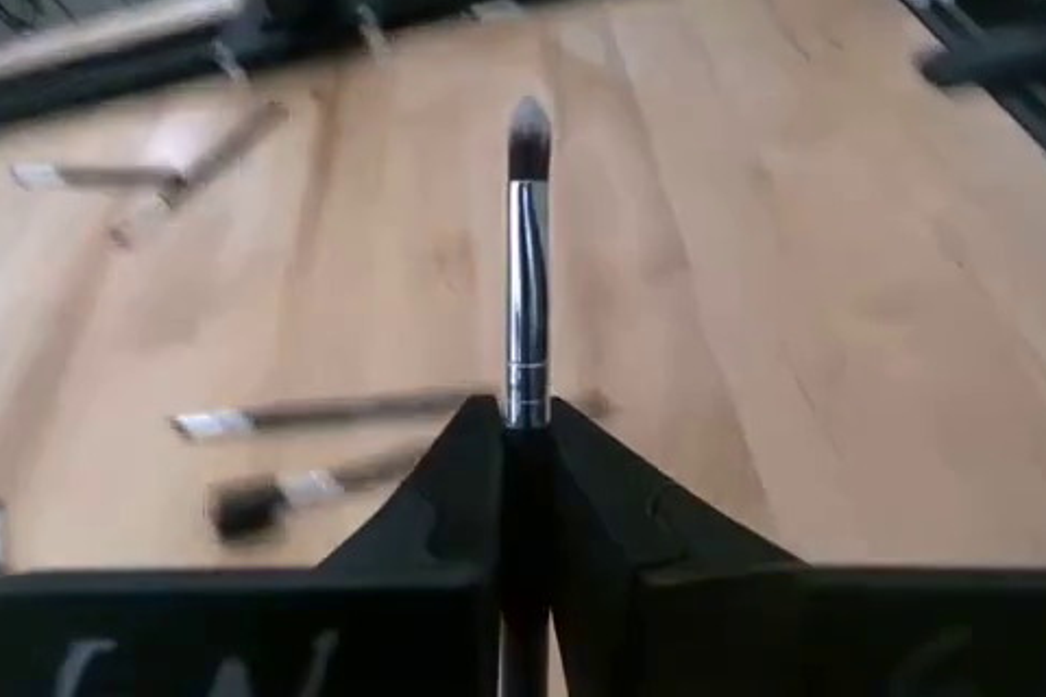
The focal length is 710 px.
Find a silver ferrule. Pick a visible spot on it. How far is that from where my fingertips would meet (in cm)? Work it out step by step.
Where the fingertips would meet: at (520, 434), depth ≈ 11.0 cm
Silver ferrule: at (528, 194), depth ≈ 9.8 cm
Forward = object depth − fingertip depth = 9.8 − 11.0 = -1.2 cm
Right of the fingertips ≈ 0.0 cm
Down from the fingertips ≈ -3.5 cm
Straight-line distance = √(forward² + right² + down²) = √((-1.2)² + 0.0² + (-3.5)²) = 3.7 cm
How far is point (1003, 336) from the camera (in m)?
0.24
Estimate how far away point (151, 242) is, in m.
0.40
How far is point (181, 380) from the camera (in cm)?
32.0
